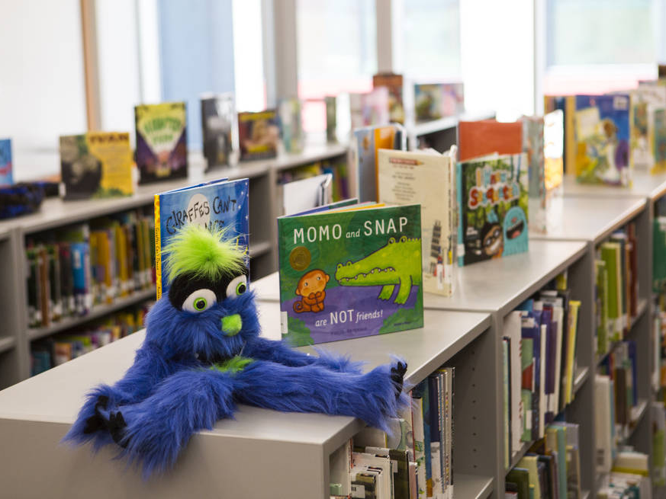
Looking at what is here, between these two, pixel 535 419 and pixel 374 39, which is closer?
pixel 535 419

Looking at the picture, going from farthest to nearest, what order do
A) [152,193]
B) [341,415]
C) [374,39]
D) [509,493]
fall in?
[374,39]
[152,193]
[509,493]
[341,415]

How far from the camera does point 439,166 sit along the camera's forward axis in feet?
6.78

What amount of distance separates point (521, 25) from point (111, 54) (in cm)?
333

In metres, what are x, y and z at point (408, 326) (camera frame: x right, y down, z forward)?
(0.15, 0.15, 1.84)

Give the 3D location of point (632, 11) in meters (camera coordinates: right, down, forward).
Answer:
(2.42, -1.92, 7.58)

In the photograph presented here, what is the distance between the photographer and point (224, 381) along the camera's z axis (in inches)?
55.9

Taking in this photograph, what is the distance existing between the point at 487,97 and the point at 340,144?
276 centimetres

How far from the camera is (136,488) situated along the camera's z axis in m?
1.39

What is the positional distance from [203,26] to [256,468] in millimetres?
6013

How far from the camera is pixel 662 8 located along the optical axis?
7.46 metres

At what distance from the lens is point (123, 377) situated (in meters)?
1.49

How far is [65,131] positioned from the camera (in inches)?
217

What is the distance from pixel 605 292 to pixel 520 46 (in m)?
4.99

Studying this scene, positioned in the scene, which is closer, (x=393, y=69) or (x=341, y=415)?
(x=341, y=415)

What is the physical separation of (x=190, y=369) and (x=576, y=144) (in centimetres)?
254

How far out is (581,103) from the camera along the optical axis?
11.5ft

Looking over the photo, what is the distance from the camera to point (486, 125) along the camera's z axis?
278 cm

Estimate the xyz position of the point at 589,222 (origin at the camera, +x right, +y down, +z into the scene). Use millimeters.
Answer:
(786, -82, 2879)

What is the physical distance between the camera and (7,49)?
5.01 metres

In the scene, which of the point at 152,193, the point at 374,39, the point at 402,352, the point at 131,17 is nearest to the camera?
the point at 402,352

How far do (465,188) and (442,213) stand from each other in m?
0.30
